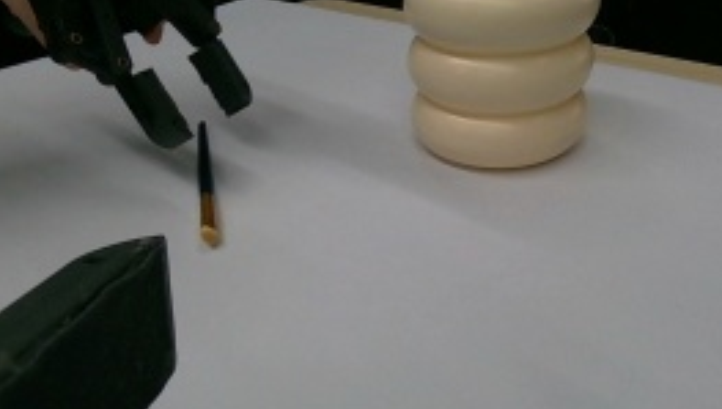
Question: depth of point [550, 12]
Give it in inches. A rough figure will do. Digits only.
Answer: 11

Question: depth of point [292, 317]
Give it in inches. A rough figure will do. Digits only.
Answer: 10

Question: depth of the holder near [501, 56]
Give it in inches. A rough figure will do. Digits only.
Answer: 11

Question: depth of the brush near [204, 185]
Give it in inches. A rough figure will do. Digits only.
Answer: 13

